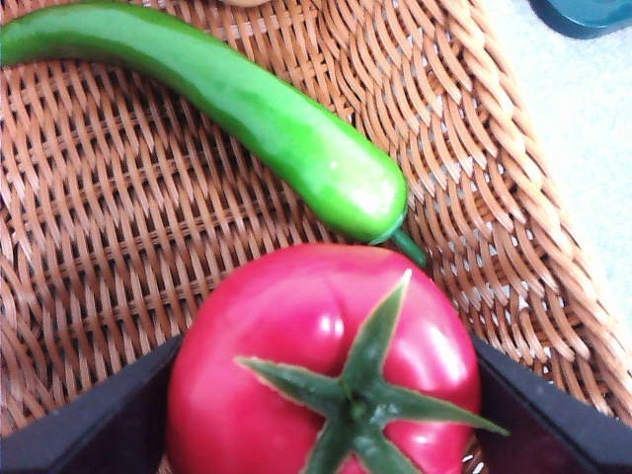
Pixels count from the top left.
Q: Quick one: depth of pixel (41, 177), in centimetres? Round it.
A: About 16 centimetres.
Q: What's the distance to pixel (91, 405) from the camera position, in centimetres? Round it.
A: 9 centimetres, roughly.
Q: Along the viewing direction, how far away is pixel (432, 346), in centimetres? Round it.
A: Depth: 9 centimetres.
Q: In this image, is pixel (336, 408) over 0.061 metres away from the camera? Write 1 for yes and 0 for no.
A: 1
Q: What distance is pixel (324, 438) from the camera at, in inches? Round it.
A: I'd estimate 3 inches.
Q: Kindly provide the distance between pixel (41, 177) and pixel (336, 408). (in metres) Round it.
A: Estimated: 0.14 metres.
